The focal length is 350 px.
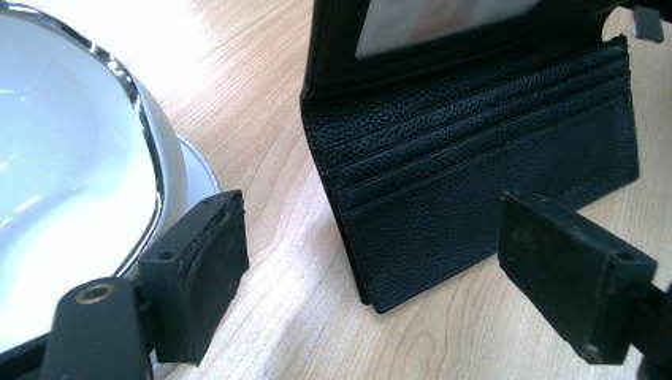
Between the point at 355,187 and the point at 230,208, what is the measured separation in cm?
6.8

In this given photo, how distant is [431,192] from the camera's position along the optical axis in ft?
0.531

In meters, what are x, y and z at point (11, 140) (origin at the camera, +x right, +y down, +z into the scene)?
(-0.146, -0.023, 0.153)

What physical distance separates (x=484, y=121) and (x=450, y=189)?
0.037 metres

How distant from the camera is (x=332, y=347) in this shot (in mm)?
163

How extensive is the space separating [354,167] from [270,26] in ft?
0.614

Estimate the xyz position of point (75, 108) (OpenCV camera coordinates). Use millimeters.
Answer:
(-120, -38, 157)

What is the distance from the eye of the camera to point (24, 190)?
166mm

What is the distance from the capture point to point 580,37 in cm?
17.7

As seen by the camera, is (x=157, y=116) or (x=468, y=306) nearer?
(x=157, y=116)

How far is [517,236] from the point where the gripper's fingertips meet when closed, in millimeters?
45

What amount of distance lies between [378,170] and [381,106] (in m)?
0.027

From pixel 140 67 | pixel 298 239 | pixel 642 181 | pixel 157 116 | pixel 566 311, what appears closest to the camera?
pixel 566 311

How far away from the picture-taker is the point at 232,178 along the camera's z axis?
0.673 feet

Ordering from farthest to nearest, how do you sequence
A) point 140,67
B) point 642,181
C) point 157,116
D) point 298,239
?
point 140,67, point 642,181, point 298,239, point 157,116

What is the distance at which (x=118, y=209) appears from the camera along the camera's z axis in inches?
6.86

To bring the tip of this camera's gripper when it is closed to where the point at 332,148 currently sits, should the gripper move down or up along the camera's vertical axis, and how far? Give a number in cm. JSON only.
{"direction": "up", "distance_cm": 2.5}

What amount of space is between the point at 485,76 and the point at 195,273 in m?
0.154

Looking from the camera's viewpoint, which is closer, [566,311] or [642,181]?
[566,311]

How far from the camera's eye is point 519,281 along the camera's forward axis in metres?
0.089

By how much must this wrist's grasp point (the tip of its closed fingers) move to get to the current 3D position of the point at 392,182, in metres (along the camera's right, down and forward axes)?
(0.015, -0.011, 0.040)

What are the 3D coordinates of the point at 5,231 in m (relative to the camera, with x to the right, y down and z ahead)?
(-0.157, 0.020, 0.162)

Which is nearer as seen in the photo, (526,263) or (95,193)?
(526,263)

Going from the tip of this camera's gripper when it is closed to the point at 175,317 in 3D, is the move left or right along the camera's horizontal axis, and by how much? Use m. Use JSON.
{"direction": "left", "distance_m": 0.041}

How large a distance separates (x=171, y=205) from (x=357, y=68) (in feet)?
0.276

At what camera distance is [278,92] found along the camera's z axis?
0.788 feet

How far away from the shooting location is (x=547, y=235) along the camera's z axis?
77 mm
